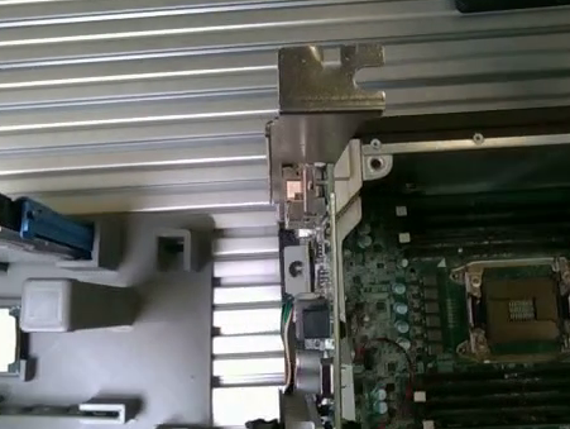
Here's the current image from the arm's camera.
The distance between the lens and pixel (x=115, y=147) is 0.43 m.
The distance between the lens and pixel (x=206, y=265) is 0.40 m.
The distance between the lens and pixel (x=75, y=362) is 0.39 m.
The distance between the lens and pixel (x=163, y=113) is 0.43 m.
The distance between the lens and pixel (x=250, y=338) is 0.40 m.
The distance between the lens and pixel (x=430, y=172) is 0.34 m.
